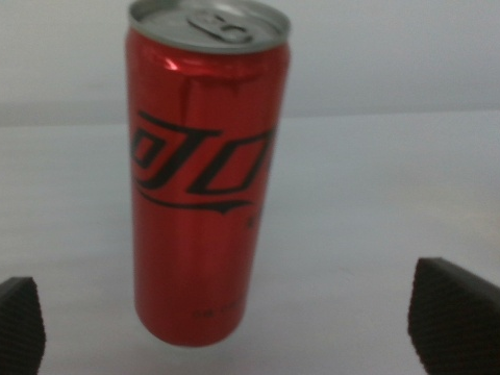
To line the gripper up with the red can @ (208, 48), it needs to move 0.3 cm left.
In the tool frame, the up-or-down offset from the tool line to the red can is 5.8 cm up.
Along the tool axis, the red can sits beyond the tool tip by 4.6 cm.
